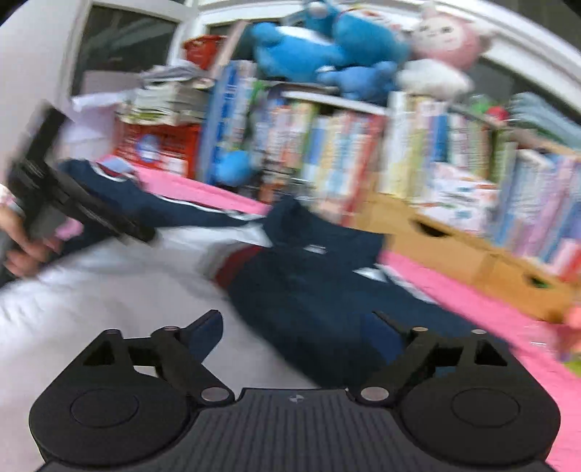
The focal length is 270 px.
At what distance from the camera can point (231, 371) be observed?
0.21 metres

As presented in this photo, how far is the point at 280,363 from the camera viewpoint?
0.23m

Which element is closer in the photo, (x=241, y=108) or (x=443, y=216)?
(x=443, y=216)

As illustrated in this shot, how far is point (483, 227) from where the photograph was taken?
380 millimetres

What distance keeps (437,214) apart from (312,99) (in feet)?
1.00

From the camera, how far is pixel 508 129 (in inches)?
14.41

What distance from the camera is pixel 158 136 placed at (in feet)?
1.81

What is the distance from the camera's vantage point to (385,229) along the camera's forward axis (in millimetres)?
447

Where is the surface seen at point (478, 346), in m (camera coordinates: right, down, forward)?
(0.062, 0.032, 0.074)

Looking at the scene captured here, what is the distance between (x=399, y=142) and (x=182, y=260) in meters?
0.42

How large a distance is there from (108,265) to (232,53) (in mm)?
463

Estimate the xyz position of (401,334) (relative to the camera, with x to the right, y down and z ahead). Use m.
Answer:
(0.042, 0.033, 0.099)

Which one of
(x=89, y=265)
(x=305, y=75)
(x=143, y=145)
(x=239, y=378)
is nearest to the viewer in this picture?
(x=239, y=378)

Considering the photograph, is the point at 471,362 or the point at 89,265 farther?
the point at 89,265

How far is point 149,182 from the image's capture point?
1.822ft

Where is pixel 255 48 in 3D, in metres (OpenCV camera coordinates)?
(-0.080, -0.401, 0.426)

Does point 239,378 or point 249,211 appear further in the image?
point 249,211

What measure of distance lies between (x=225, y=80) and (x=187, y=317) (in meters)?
0.47

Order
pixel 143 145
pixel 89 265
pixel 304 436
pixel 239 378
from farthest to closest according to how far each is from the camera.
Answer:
pixel 143 145 > pixel 89 265 > pixel 239 378 > pixel 304 436

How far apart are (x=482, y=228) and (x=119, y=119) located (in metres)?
0.89

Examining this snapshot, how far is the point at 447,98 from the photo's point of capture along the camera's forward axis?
1.267ft

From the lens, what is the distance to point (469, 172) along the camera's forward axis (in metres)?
0.41

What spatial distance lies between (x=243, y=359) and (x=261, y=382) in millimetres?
27
